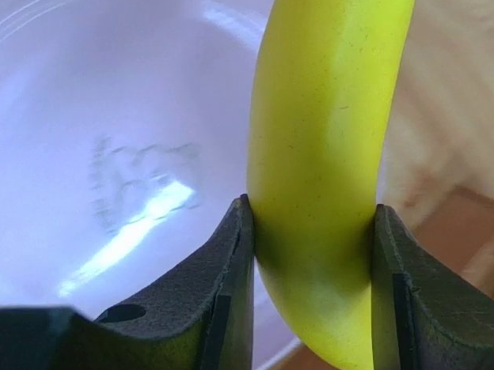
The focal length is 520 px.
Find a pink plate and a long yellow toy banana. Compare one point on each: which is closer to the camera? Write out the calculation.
Pink plate: pixel (41, 153), depth ≈ 19.3 cm
Long yellow toy banana: pixel (333, 41), depth ≈ 11.2 cm
Compare the depths: 11.2 < 19.3
Closer: long yellow toy banana
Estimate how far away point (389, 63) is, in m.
0.119
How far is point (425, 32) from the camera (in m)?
0.271
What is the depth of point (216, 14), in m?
0.210
